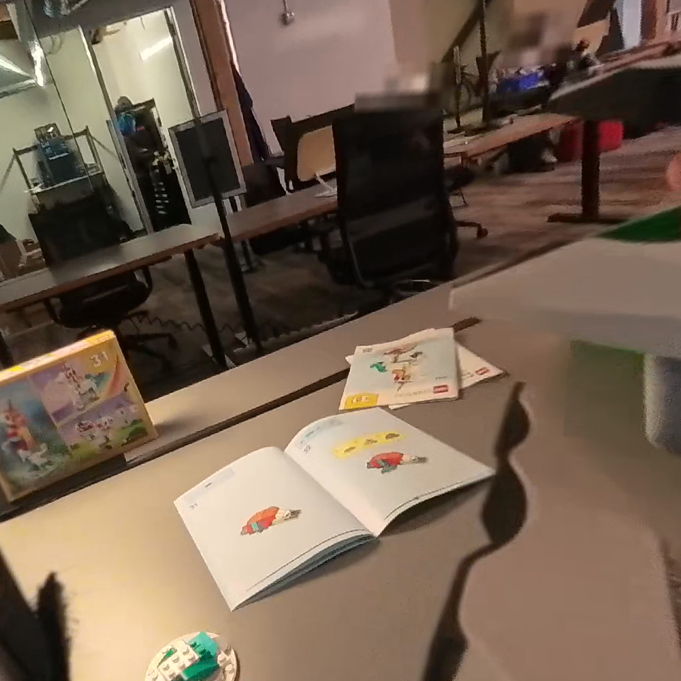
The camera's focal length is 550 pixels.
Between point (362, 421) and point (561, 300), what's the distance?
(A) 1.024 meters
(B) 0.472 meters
(B) 0.472 meters
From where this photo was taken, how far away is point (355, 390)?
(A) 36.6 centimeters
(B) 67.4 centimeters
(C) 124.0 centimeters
(B) 67.4 centimeters
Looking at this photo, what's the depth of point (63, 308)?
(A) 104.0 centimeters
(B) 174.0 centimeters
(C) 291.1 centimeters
(C) 291.1 centimeters
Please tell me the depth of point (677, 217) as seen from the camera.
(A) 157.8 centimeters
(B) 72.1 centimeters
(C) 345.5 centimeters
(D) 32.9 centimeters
(B) 72.1 centimeters
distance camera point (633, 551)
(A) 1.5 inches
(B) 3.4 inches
(B) 3.4 inches
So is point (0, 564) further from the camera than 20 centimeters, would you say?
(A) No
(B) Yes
(A) No
